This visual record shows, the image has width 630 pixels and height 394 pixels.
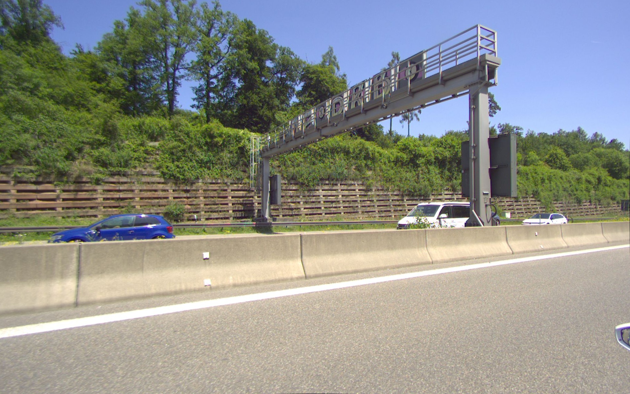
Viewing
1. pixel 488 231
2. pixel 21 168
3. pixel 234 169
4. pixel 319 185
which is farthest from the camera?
pixel 319 185

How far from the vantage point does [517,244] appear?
10.0 m

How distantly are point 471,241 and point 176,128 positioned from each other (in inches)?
1005

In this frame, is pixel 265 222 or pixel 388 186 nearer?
pixel 265 222

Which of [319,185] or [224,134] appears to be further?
[319,185]

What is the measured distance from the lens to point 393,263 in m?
7.23

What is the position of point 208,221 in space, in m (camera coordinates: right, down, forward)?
(-4.52, 0.89, 13.37)

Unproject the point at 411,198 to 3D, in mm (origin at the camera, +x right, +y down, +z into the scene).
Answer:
(11842, -92, 40398)

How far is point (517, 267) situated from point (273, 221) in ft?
67.4

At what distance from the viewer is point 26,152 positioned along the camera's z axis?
73.7 ft

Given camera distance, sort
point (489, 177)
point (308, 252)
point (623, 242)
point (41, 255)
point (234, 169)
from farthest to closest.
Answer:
point (234, 169) > point (623, 242) > point (489, 177) > point (308, 252) > point (41, 255)

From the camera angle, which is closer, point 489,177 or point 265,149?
point 489,177

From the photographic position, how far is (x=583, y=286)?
229 inches

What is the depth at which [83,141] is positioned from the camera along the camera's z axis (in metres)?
24.2

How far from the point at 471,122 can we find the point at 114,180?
82.5ft

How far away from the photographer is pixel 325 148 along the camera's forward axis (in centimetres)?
3525

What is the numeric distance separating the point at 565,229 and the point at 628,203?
80.6m

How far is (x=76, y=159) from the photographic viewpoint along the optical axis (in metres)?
23.8

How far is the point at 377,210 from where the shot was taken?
3706 centimetres

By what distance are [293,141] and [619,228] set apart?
17.8m

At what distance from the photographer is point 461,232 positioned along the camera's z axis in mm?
8820

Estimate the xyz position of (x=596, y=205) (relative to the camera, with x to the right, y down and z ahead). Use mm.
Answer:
(58683, 1239, 67972)

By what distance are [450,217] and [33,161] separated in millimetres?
27040
